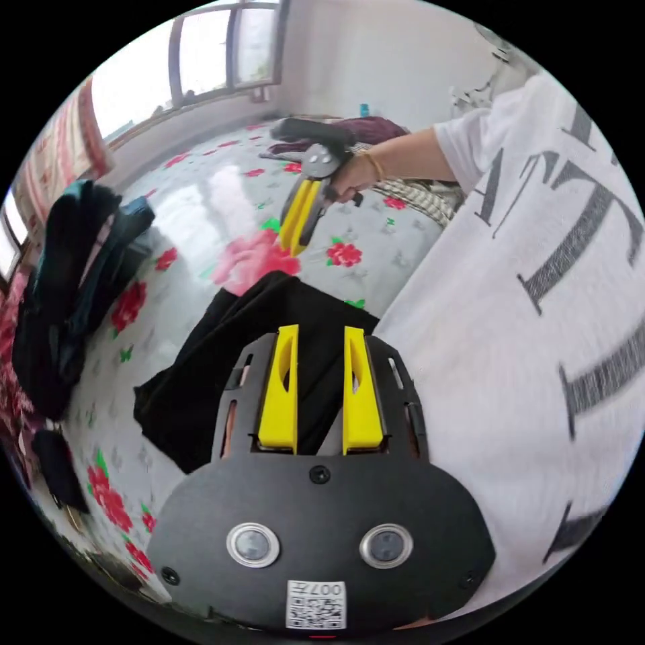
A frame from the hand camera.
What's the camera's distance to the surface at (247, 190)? The depth is 20.0 in.
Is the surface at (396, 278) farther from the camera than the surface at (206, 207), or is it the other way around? The surface at (206, 207) is farther.
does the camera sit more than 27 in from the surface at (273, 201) nope
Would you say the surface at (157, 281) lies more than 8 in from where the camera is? yep
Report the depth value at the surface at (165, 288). 13.9 in from the camera.
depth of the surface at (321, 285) Estimated at 14.8 in.
